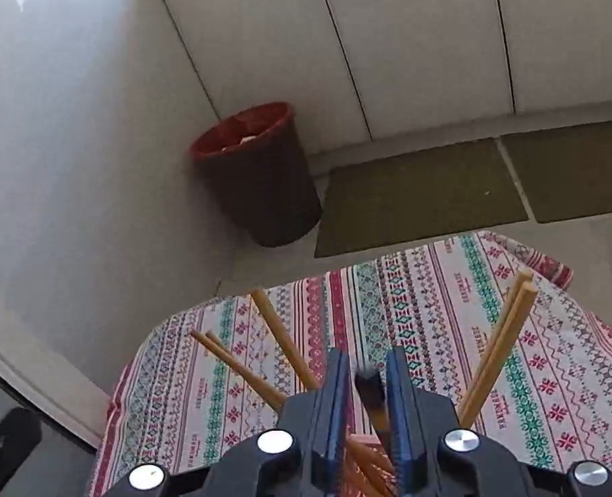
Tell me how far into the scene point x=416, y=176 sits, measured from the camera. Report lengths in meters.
~1.077 meters
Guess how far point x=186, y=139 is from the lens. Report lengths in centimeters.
~99.7 centimeters
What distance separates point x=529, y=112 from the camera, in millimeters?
~984 millimeters
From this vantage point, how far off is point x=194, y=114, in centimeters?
~104.3 centimeters
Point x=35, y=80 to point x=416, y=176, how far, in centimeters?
~92.6 centimeters
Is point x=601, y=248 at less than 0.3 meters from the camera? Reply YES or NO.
NO
